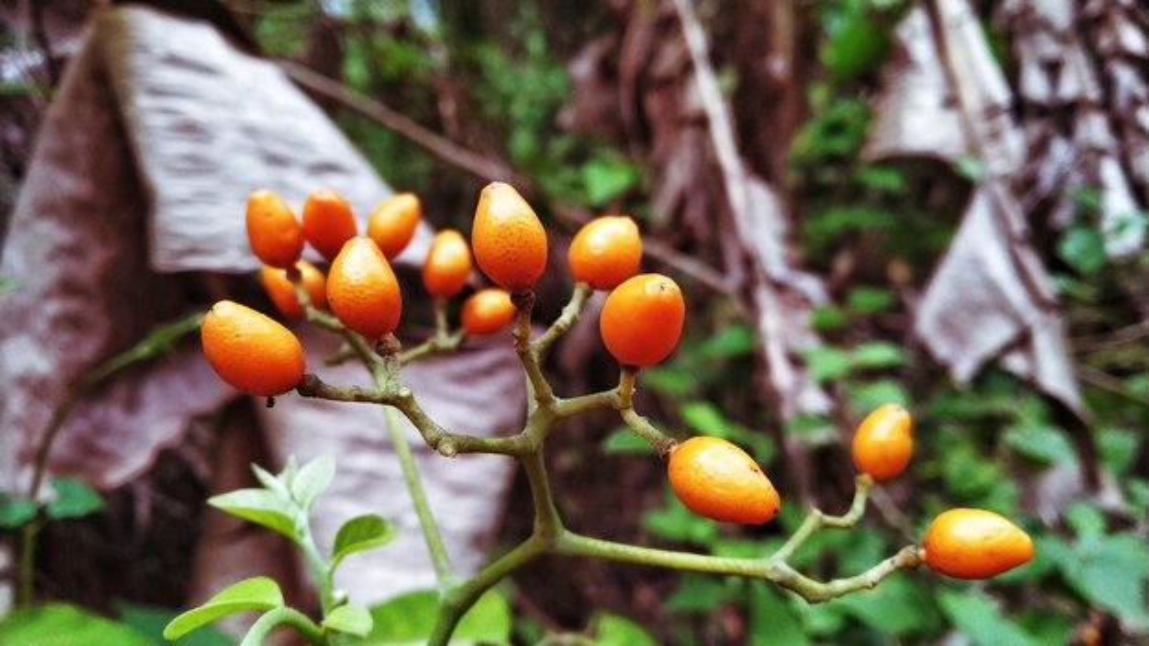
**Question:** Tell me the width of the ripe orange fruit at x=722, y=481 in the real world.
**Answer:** Something like 0.9 centimeters.

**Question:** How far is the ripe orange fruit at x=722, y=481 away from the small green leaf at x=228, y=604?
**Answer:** The distance is about 6.3 centimeters.

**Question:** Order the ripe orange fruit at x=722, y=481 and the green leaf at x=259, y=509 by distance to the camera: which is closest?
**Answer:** The ripe orange fruit is the nearer one.

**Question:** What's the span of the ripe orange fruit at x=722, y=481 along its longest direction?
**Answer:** Looks like 1.4 centimeters.

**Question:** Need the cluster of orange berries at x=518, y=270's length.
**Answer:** 10.2 centimeters end to end.

